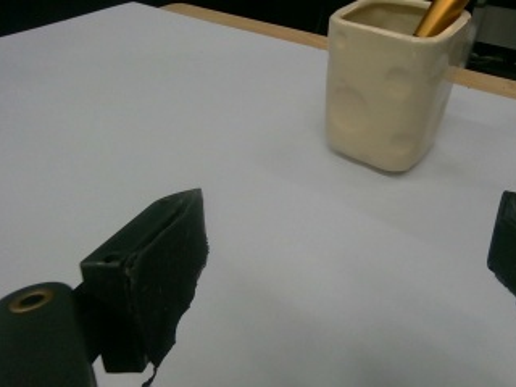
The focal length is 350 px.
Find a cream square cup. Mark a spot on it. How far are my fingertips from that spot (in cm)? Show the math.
Where the fingertips would meet: at (339, 213), depth ≈ 11.2 cm
Cream square cup: at (389, 66), depth ≈ 22.0 cm
Forward = object depth − fingertip depth = 22.0 − 11.2 = 10.8 cm
Right of the fingertips ≈ 4.0 cm
Down from the fingertips ≈ -8.6 cm
Distance = √(forward² + right² + down²) = √(10.8² + 4.0² + (-8.6)²) = 14.4 cm
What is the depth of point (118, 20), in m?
0.555
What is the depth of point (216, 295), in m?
0.202
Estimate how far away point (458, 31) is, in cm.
22.1
